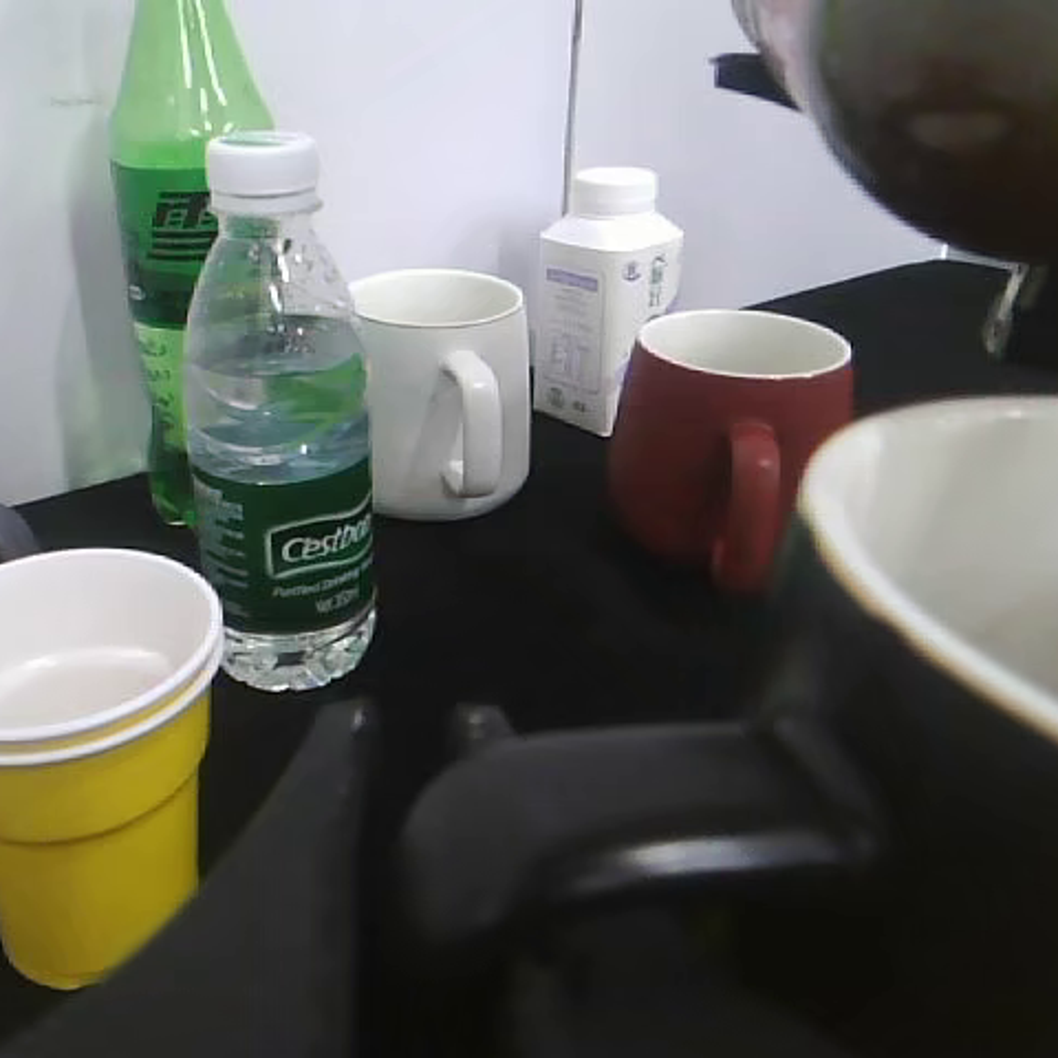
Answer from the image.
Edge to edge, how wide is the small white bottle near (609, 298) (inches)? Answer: 2.6 in
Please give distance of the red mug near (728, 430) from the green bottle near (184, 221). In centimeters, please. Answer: 21.1 cm
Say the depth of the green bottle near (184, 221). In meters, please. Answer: 0.390 m
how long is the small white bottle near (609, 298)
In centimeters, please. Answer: 13.2 cm
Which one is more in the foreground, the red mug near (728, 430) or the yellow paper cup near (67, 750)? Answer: The yellow paper cup
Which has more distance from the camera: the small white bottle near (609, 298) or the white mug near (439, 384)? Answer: The small white bottle
